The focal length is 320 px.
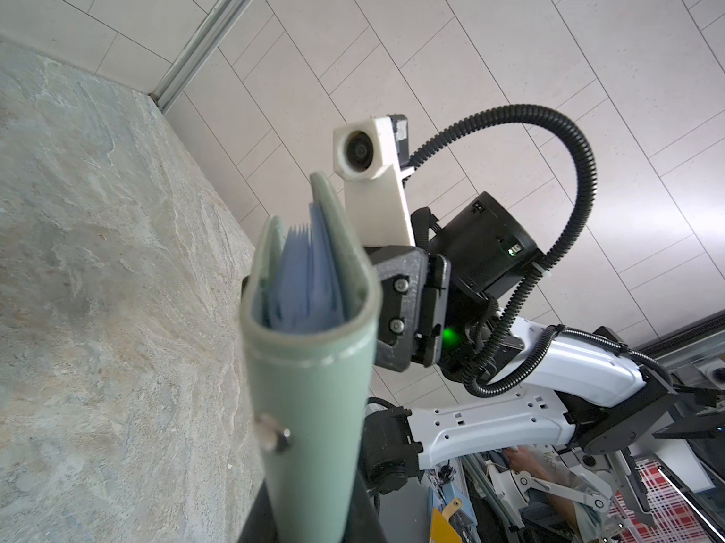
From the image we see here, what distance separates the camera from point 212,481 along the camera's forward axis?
31.2cm

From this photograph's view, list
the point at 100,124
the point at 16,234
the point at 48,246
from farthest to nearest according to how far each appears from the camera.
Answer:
the point at 100,124 → the point at 48,246 → the point at 16,234

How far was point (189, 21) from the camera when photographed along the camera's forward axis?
2.012 ft

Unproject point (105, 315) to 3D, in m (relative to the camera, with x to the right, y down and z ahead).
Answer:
(-0.279, 0.044, 0.303)

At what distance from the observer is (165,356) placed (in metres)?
0.34

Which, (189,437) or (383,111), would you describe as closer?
(189,437)

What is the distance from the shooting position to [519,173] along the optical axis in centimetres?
67.0

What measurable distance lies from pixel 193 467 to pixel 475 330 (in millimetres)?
306

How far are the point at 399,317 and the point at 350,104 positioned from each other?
1.967 ft

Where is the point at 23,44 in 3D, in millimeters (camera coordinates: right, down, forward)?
(-517, -329, 423)

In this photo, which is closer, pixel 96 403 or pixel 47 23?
pixel 96 403

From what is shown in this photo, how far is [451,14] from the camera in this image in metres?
0.62

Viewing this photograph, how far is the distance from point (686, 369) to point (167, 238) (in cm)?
93.7

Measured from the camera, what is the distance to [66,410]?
0.746 ft

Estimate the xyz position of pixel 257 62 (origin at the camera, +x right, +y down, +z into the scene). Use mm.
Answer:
(-229, -419, 673)

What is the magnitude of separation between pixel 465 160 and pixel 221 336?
21.75 inches

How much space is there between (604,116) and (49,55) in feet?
3.09

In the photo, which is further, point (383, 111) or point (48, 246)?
point (383, 111)

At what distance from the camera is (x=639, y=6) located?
0.60 m

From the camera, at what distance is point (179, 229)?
0.49 m

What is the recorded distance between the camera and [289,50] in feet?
2.17

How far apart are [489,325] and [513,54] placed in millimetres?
556

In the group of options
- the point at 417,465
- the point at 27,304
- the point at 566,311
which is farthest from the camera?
the point at 566,311
